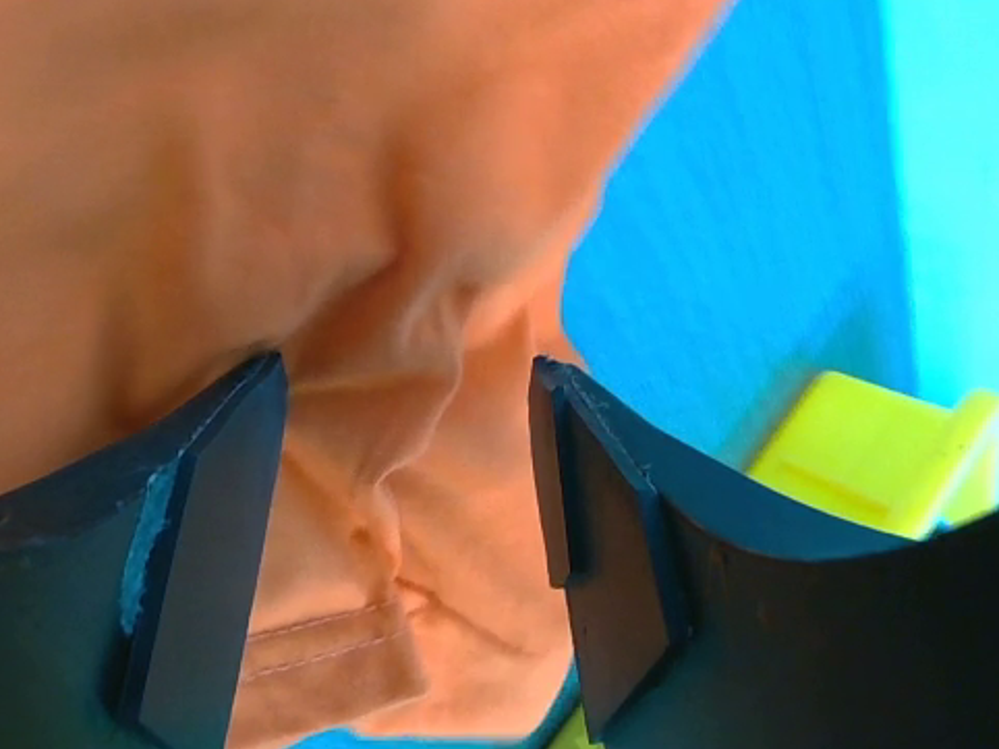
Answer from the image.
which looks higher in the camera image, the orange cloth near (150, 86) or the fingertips the orange cloth near (150, 86)
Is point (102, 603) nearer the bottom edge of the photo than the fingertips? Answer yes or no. yes
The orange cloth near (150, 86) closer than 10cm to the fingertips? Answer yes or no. yes
